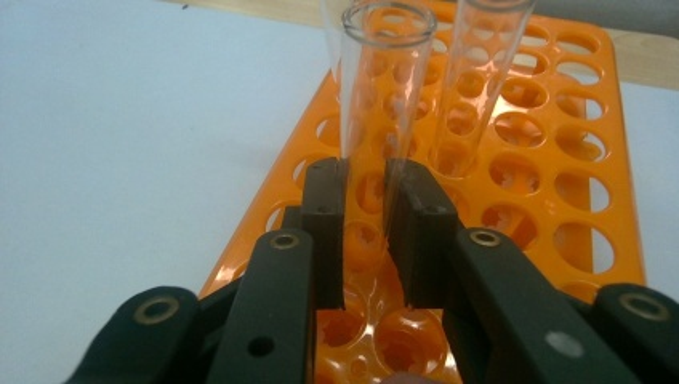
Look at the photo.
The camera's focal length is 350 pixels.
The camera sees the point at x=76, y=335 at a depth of 14cm.
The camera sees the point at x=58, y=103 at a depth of 23cm.
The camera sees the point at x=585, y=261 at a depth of 11cm.
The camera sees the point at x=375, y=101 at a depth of 6cm.
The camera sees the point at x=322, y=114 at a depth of 15cm.
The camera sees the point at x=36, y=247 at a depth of 17cm.
